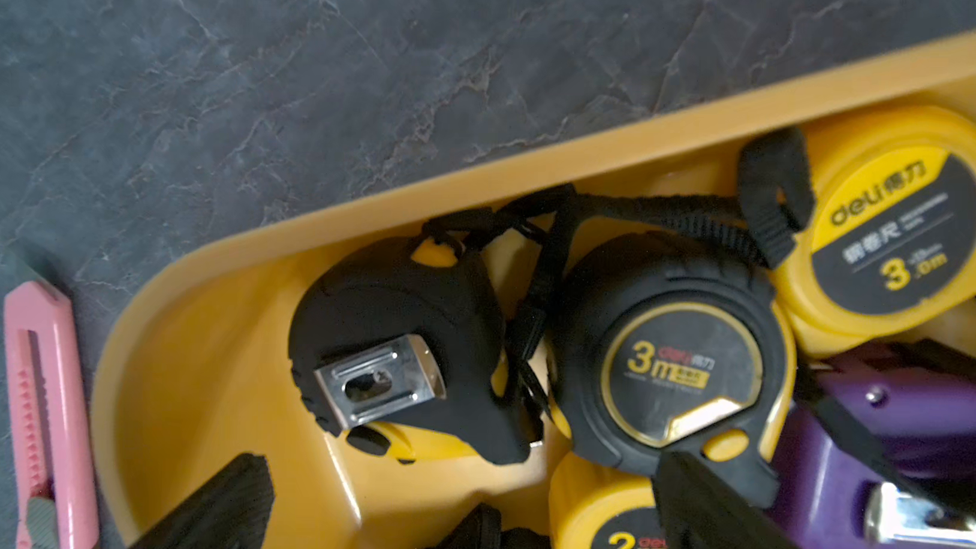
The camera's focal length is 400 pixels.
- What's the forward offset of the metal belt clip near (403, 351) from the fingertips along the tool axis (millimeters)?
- 19 millimeters.
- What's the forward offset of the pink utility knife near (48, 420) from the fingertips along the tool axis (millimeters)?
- 46 millimeters.
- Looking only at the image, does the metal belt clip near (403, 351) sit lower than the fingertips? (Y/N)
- N.
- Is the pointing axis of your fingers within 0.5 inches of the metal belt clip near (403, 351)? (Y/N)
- N.
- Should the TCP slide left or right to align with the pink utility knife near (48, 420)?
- Left.
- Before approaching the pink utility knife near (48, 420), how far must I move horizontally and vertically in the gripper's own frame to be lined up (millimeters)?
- Left 152 millimeters, down 33 millimeters.
